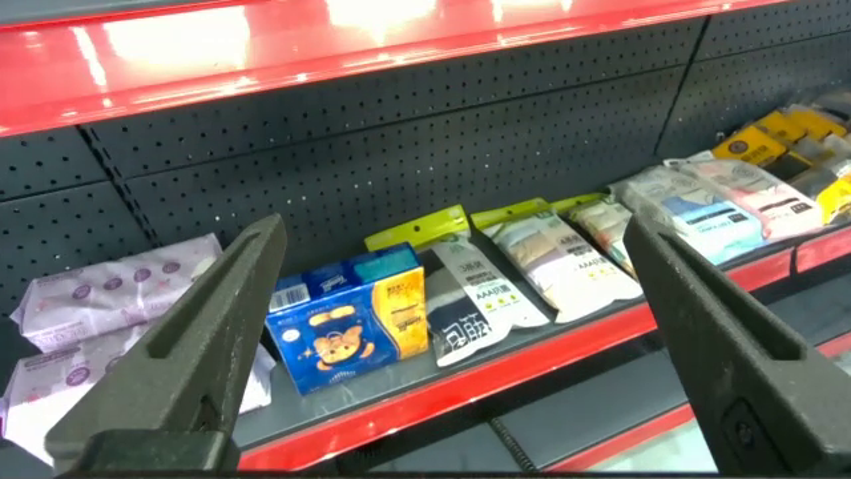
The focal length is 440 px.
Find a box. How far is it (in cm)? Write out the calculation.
Location: (347, 325)
Endpoints: (276, 342), (424, 292)
Span in pixels = √((424 − 276)² + (342 − 292)²) = 156 px
True span ≈ 15.5 cm
Distance = focal length × true span ÷ span in pixels = 440 × 15.5 ÷ 156 = 43.7 cm
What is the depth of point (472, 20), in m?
0.226
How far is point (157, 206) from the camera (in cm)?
53.2
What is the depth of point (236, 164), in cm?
53.3
